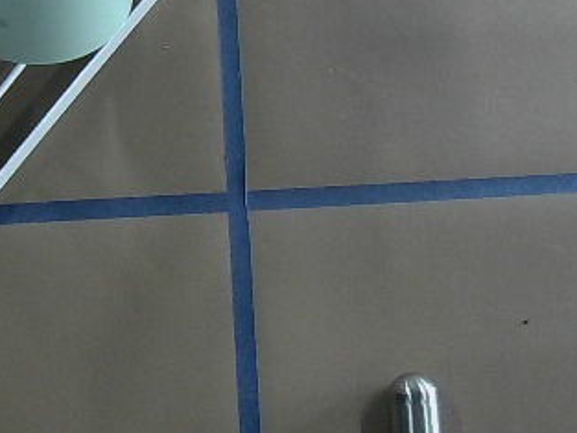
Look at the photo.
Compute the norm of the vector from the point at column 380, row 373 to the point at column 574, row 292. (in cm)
10.4
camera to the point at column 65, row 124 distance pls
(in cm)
41.6
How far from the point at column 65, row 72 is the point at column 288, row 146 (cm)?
11.4
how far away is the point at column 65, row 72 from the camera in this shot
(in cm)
41.7
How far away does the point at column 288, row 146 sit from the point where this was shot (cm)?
42.0
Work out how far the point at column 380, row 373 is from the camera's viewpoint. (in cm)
41.1
